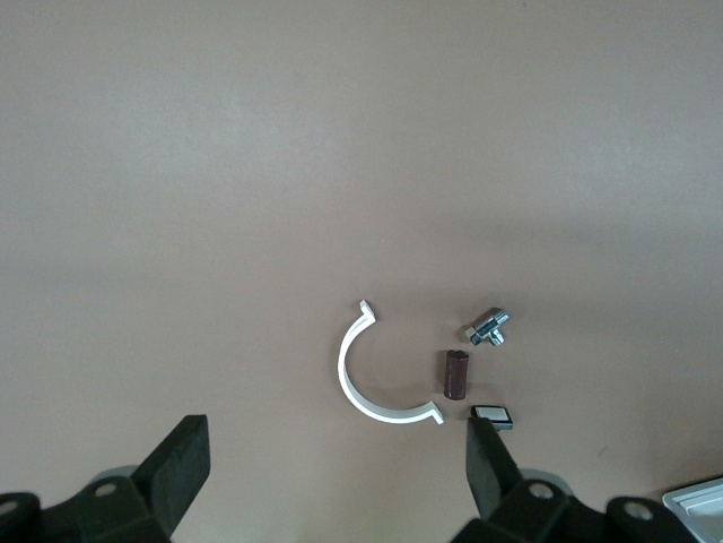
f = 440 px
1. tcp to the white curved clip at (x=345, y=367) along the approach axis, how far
43.3 centimeters
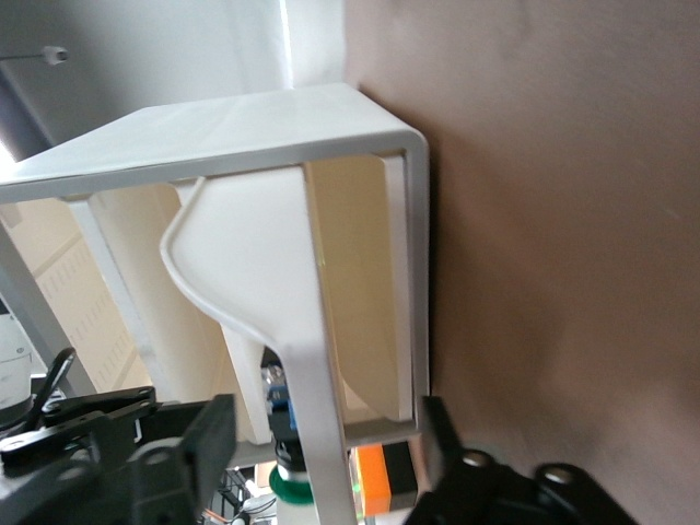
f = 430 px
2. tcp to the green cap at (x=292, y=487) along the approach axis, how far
4.6 centimeters
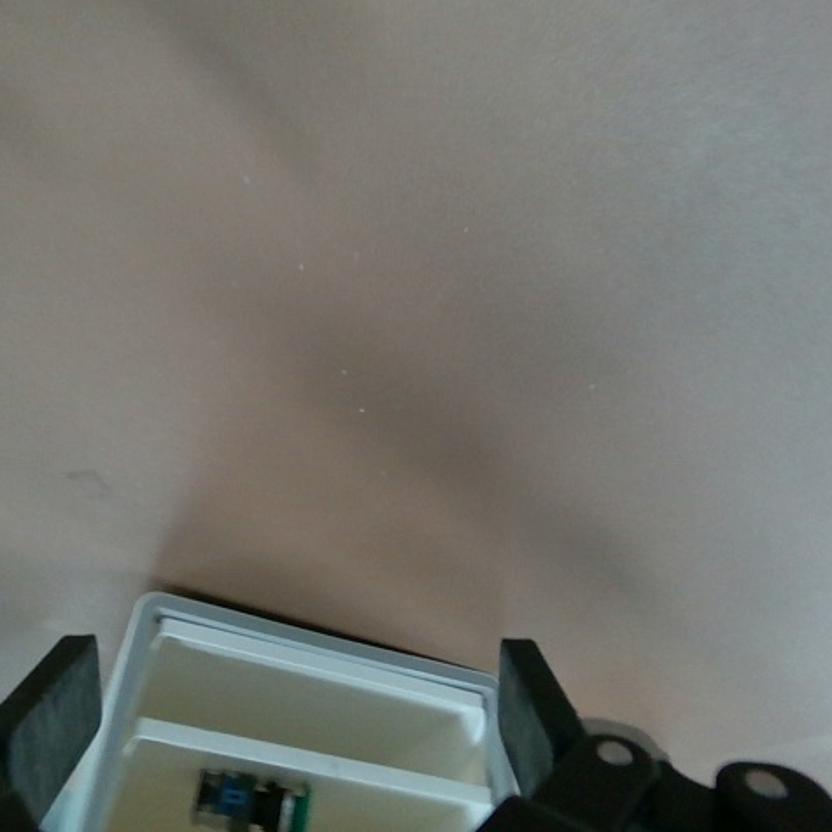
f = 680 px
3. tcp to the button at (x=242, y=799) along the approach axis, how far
25.9 centimeters
